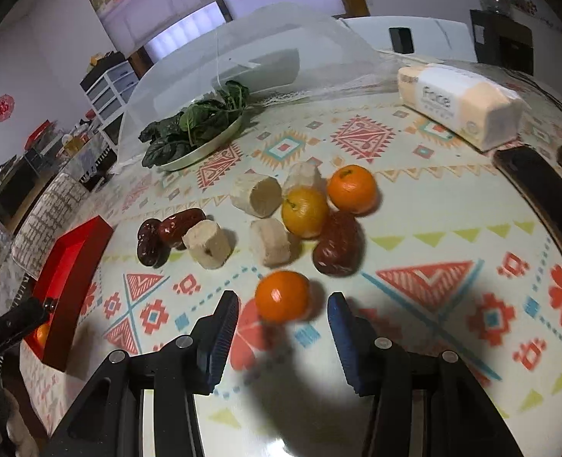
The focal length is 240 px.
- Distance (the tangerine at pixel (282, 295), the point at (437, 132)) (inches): 9.1
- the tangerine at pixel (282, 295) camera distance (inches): 4.4
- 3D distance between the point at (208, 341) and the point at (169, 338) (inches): 4.1
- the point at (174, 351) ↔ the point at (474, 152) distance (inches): 10.6
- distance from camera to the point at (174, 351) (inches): 2.5
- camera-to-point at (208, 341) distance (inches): 2.9
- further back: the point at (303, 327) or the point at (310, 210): point at (310, 210)
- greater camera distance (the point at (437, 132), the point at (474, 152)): point at (437, 132)
